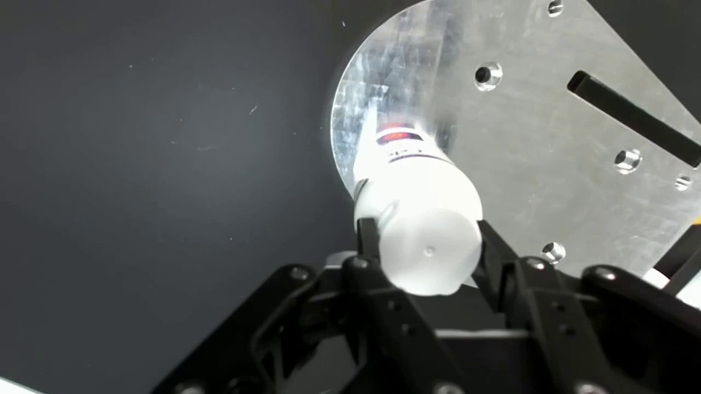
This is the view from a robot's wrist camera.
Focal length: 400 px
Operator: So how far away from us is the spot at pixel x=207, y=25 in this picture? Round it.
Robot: About 9 in.
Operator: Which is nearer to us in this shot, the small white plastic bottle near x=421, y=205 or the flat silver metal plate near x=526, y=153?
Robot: The small white plastic bottle, it seems.
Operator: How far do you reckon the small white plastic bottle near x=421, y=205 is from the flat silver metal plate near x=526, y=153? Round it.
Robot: Just about 5 in.
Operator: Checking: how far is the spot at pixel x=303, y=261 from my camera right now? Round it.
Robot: 12 in.
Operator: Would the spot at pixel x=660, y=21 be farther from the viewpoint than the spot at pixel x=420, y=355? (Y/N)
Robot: Y
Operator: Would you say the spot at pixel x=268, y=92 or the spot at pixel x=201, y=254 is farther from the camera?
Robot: The spot at pixel x=201, y=254, by depth.
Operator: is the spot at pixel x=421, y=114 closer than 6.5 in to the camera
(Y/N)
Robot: N
